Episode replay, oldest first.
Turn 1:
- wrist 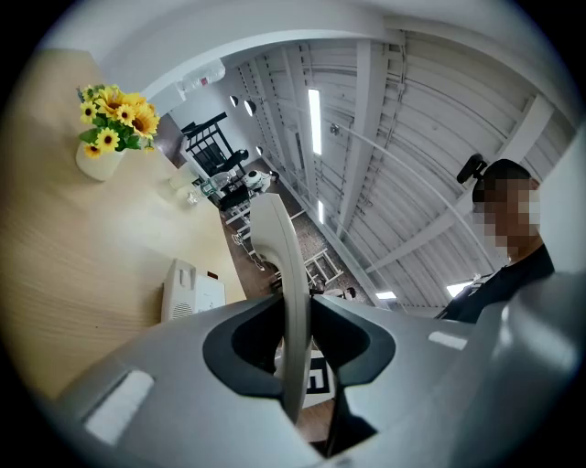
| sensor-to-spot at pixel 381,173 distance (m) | 2.08 |
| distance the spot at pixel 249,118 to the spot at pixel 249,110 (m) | 0.99 |
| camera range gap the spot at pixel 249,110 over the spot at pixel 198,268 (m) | 3.17 |
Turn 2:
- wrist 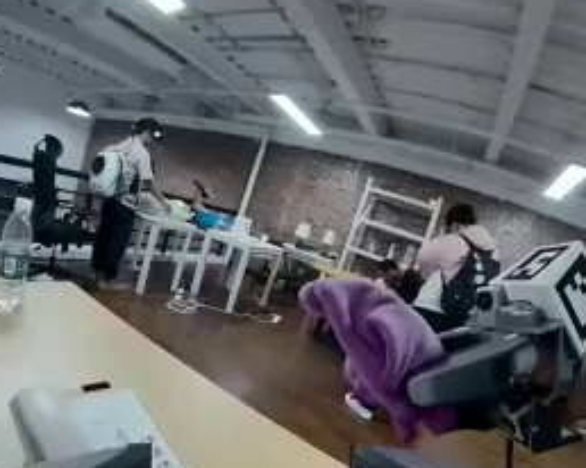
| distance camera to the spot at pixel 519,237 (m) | 4.20 |
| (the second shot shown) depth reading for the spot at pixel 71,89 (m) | 5.06 |
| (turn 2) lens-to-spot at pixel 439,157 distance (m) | 4.53 |
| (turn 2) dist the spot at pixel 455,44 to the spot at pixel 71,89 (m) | 5.71 |
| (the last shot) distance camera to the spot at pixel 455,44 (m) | 2.69 |
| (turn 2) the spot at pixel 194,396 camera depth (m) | 0.54 |
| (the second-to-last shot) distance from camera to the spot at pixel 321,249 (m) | 4.96 |
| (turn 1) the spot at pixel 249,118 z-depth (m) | 4.27 |
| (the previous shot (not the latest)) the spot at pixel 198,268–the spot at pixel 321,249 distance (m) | 4.89 |
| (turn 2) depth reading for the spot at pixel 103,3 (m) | 3.05 |
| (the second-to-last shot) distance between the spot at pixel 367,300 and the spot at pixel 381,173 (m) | 4.06 |
